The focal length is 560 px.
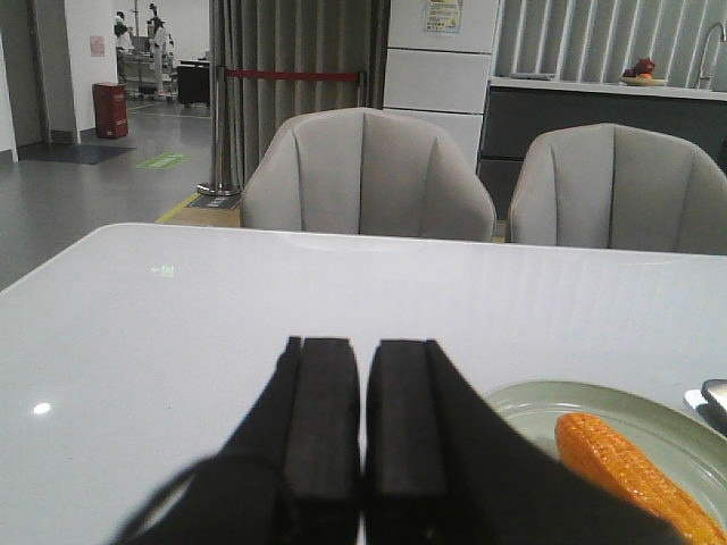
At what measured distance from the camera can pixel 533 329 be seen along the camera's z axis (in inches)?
24.01

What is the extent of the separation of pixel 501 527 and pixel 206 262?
0.716m

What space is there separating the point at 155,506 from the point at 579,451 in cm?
27.1

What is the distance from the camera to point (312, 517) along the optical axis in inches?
2.84

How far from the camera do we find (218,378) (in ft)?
1.598

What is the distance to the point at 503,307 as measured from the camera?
66.1 cm

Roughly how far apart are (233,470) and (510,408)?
0.399 m

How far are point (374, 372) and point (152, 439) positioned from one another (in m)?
0.361

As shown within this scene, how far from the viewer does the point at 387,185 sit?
1.168 metres

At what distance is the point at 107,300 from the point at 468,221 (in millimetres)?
689

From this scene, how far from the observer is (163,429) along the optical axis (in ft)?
1.373

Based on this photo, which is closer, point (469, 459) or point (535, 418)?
point (469, 459)

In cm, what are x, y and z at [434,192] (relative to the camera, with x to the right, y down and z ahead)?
(14.2, -11.1, 113.1)

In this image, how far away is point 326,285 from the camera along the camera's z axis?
0.697 meters

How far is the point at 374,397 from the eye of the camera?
9.5 cm

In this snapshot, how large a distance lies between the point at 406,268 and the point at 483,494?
0.704 m

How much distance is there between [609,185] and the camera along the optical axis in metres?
1.197

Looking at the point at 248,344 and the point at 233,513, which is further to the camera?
the point at 248,344

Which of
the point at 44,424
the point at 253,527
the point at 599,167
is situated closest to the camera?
the point at 253,527

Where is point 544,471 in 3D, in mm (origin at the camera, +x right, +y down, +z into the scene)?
(23, 28, 70)

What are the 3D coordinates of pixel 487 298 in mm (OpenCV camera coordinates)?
(152, 62, 685)

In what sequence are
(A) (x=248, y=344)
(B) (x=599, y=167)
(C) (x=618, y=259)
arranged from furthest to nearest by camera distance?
1. (B) (x=599, y=167)
2. (C) (x=618, y=259)
3. (A) (x=248, y=344)

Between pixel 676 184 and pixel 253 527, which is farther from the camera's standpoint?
pixel 676 184
